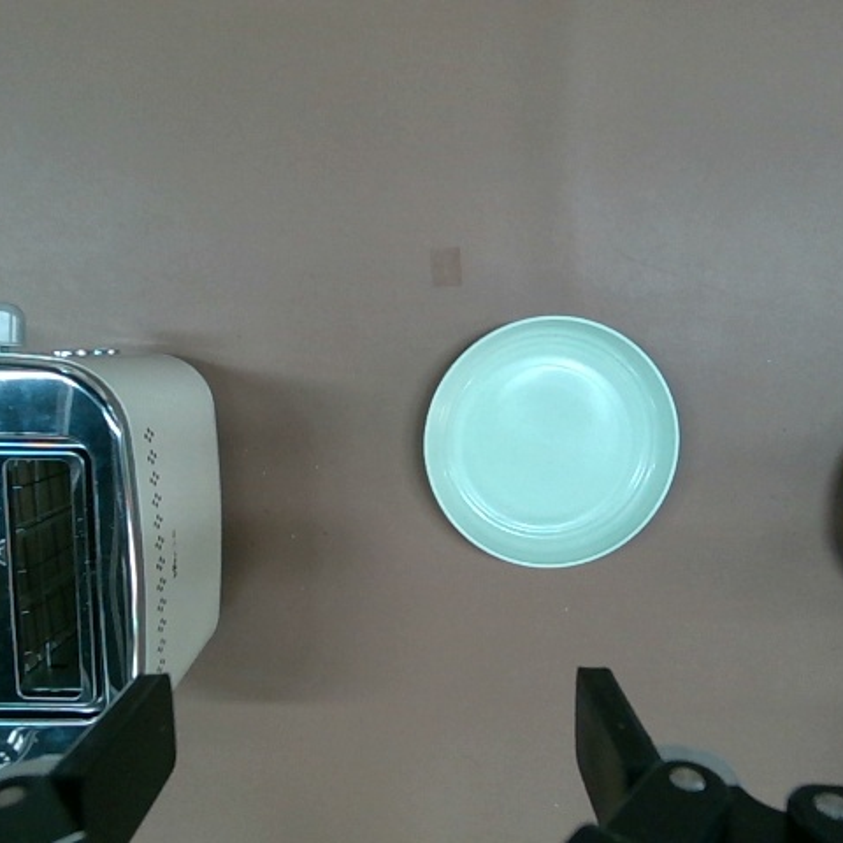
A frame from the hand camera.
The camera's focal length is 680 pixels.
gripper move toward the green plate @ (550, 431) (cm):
11.2 right, 2.7 up, 38.4 forward
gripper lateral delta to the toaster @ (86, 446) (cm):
17.1 left
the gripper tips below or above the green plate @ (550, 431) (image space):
below
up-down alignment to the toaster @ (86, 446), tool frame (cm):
3.5 up
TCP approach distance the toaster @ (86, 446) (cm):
20.4
